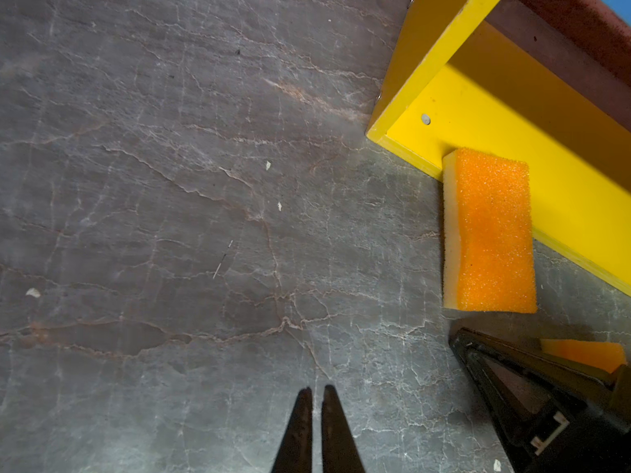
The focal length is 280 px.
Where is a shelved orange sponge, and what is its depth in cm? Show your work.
Location: (488, 247)
Endpoints: (489, 155), (489, 310)
Apparent size = 310 - 155 = 155 px
Real size ~ 11.5 cm
Distance = focal length * real size / apparent size = 280 * 11.5 / 155 = 20.8 cm
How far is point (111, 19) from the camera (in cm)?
18.5
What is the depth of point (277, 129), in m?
0.205
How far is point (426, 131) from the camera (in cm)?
23.6
